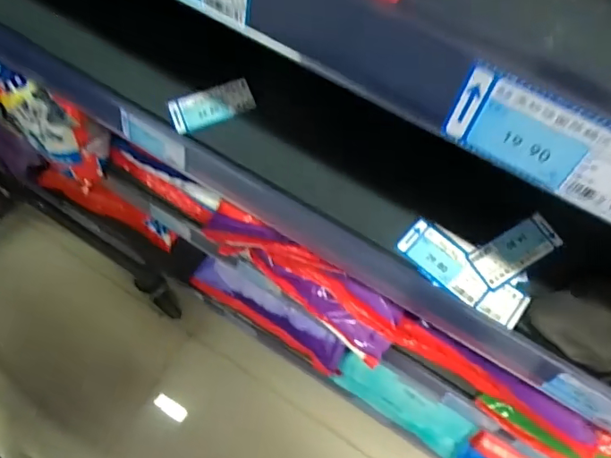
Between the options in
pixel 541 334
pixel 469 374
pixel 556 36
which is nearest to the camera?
pixel 556 36

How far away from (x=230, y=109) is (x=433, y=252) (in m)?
0.242

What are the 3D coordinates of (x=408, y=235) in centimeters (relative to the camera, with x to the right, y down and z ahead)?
(9.2, 0.6, 46.6)

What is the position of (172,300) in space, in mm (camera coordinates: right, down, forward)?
(-317, 169, 1245)

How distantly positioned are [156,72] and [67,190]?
73.1 cm

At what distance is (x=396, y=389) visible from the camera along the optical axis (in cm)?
100.6

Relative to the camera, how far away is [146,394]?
1315mm

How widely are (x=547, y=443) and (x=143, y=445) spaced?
95.2 cm

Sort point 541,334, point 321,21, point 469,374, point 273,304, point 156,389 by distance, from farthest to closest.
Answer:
1. point 156,389
2. point 273,304
3. point 469,374
4. point 541,334
5. point 321,21

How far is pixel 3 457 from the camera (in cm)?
109.2

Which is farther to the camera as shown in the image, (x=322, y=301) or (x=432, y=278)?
(x=322, y=301)

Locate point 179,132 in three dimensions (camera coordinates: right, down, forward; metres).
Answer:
(-0.123, -0.094, 0.512)

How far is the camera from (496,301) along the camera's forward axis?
0.442m

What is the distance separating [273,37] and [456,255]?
0.914ft

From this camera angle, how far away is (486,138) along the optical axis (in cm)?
22.8

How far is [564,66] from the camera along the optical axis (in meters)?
0.202

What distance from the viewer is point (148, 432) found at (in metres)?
1.282

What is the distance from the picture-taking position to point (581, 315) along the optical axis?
39.4 centimetres

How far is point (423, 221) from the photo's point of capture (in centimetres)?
46.8

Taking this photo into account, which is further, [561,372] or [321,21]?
[561,372]

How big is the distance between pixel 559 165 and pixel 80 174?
30.62 inches

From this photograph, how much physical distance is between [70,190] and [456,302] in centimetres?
98.0

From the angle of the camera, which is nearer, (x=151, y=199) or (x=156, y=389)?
(x=151, y=199)
